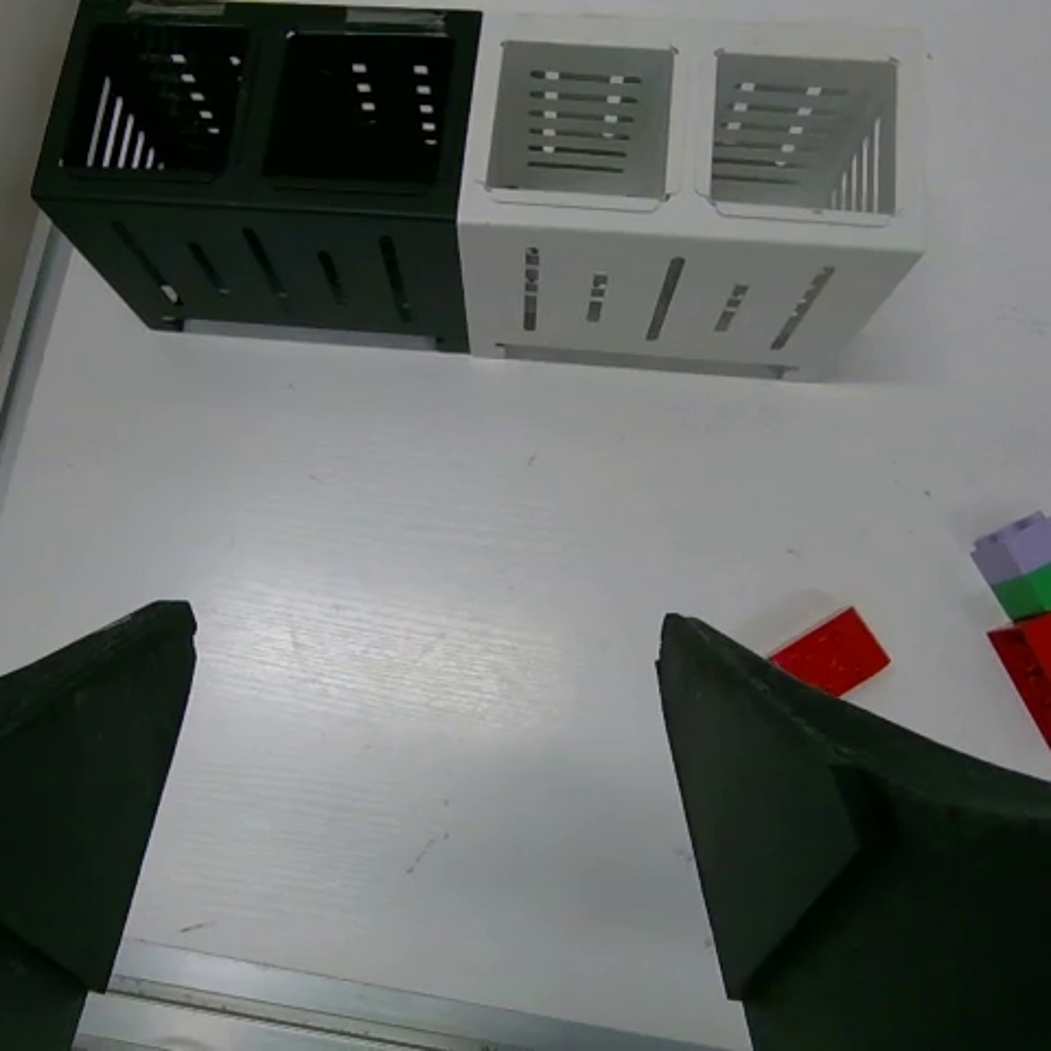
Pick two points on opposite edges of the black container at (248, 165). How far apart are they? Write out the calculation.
True span: about 18.5 cm
Opposite edges: (41, 164), (459, 180)
Span in the image = sqrt((459 - 41)^2 + (180 - 164)^2) = 418 px
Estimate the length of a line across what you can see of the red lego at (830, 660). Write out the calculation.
True span: about 3.3 cm
Opposite edges: (812, 631), (848, 689)
Span in the image = sqrt((848 - 812)^2 + (689 - 631)^2) = 68 px
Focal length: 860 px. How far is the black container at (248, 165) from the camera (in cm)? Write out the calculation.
Depth = focal length * true span / span in the image = 860 * 18.5 / 418 = 38.1 cm
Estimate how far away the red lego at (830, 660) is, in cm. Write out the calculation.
Depth = focal length * true span / span in the image = 860 * 3.3 / 68 = 41.7 cm
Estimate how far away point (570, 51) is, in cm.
37.3
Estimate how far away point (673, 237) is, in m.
0.348
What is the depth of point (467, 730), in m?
0.434
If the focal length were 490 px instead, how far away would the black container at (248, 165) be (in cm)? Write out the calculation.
Depth = focal length * true span / span in the image = 490 * 18.5 / 418 = 21.7 cm
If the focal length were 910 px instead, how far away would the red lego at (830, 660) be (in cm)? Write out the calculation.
Depth = focal length * true span / span in the image = 910 * 3.3 / 68 = 44.2 cm
